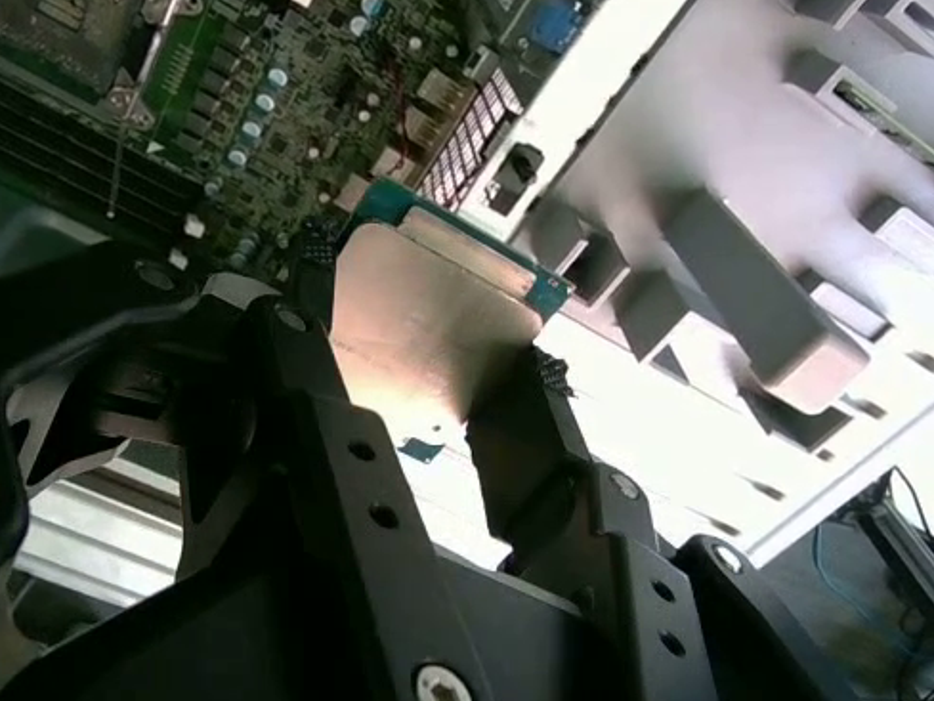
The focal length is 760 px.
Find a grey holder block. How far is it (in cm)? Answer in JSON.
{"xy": [805, 360], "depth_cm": 26.2}
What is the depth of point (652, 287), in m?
0.40
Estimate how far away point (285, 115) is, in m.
0.34
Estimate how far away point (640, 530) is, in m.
0.11
